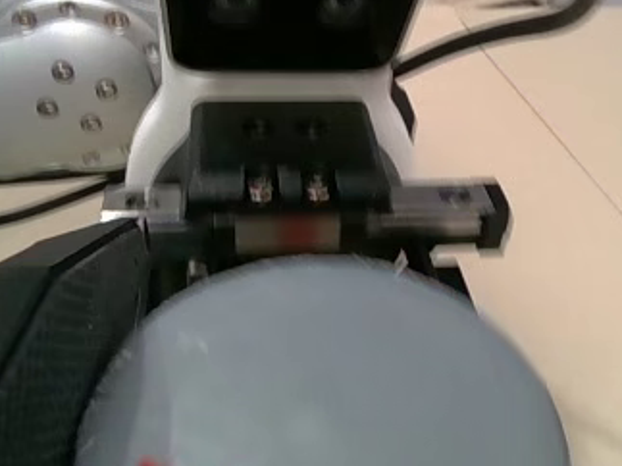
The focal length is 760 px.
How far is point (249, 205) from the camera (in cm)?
12.8
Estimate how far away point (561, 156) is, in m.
0.505
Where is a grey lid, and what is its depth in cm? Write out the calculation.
Pixel: (330, 399)
Edge pixels: (81, 448), (565, 448)
Apparent size = 565 − 81 = 484 px
Physical size ≈ 4.7 cm
Depth = focal length × physical size ÷ apparent size = 760 × 4.7 ÷ 484 = 7.4 cm
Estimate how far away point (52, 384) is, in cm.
6.9
